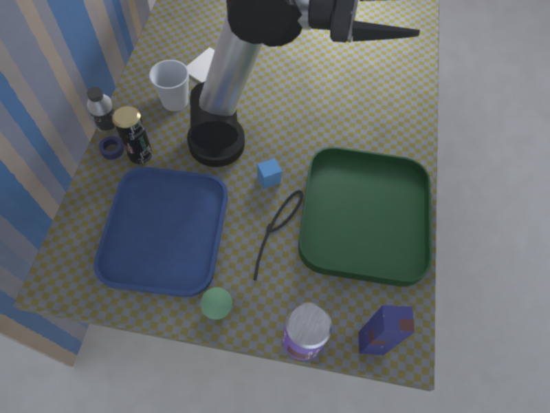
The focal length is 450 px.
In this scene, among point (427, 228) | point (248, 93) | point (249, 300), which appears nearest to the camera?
point (249, 300)

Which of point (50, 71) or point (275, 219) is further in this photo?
point (50, 71)

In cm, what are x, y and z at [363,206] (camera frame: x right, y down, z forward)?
(18.6, 0.1, 95.6)

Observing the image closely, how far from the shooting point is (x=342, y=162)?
1006 mm

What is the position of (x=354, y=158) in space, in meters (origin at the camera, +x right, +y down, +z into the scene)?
(0.177, -0.107, 1.013)

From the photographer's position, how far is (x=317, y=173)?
3.250ft

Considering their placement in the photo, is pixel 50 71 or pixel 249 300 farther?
pixel 50 71

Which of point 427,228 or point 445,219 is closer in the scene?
point 427,228

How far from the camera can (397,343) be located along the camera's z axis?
2.383 ft

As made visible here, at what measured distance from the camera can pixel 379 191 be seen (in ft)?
3.202

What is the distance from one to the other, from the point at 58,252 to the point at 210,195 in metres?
0.314

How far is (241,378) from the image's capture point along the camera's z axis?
157.7 centimetres

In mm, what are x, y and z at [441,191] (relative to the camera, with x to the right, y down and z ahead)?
(725, -64, 1976)

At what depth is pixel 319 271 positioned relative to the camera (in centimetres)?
87.6

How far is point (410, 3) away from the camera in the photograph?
4.193 ft

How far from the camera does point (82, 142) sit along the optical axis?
135.5 centimetres

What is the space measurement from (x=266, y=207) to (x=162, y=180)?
229 mm

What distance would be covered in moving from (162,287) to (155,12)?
77.0cm

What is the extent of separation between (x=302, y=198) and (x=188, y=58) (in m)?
0.485

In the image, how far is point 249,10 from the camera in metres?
0.657

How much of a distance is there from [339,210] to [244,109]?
0.337 m

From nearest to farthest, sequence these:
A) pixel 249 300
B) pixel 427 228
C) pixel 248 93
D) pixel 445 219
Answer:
pixel 249 300 → pixel 427 228 → pixel 248 93 → pixel 445 219

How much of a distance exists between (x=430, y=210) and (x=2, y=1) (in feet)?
3.173
